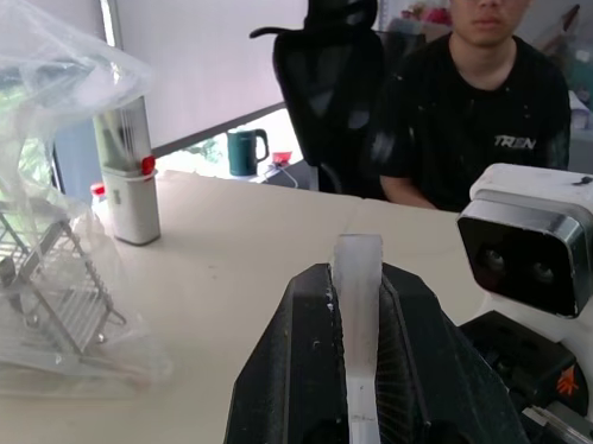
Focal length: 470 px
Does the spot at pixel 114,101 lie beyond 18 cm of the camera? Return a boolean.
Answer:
True
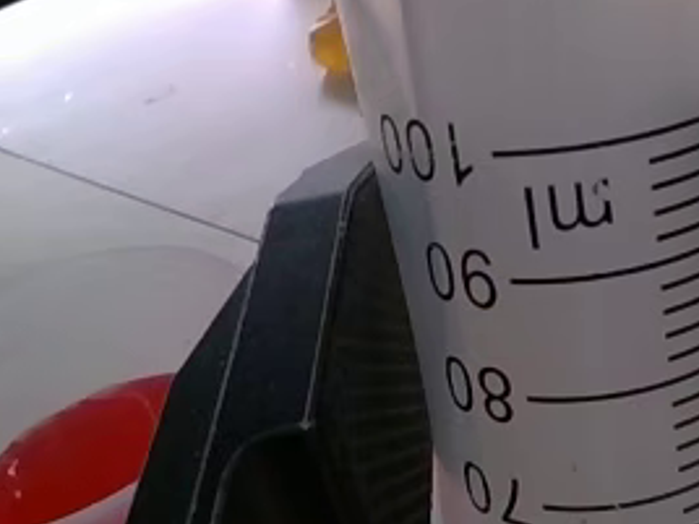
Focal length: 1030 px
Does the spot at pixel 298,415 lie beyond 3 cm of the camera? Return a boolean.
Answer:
True
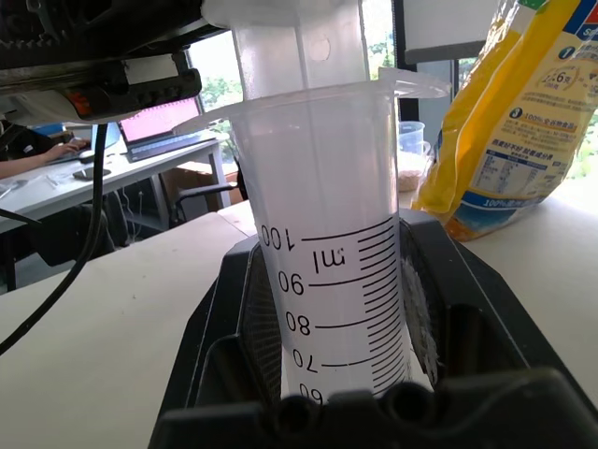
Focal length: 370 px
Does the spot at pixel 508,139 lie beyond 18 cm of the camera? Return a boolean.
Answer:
True
